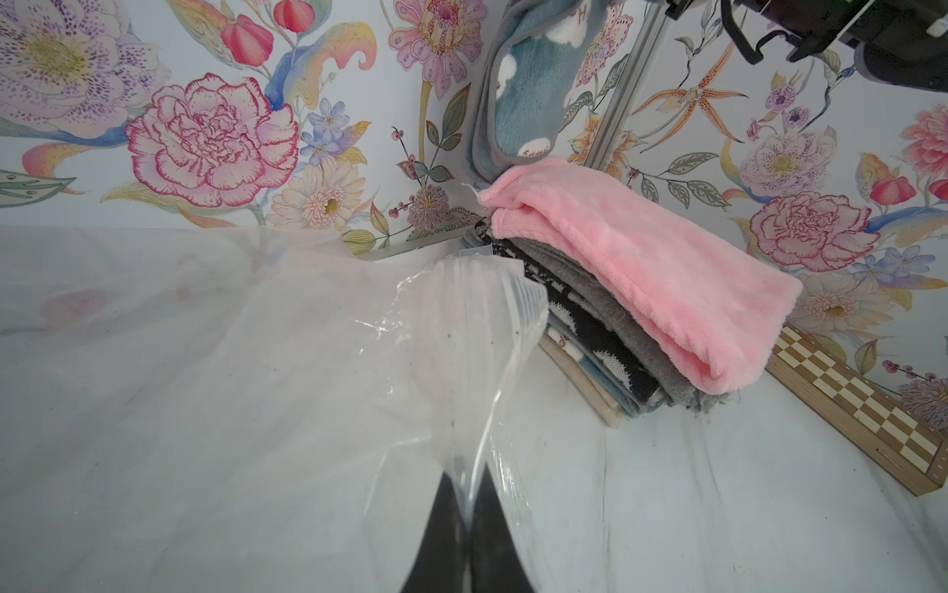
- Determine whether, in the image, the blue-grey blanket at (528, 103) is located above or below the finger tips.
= above
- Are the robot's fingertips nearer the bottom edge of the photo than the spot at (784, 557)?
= no
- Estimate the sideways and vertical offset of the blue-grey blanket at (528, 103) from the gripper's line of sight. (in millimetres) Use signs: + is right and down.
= (67, -93)
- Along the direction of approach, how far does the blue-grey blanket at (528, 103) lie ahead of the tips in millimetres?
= 368
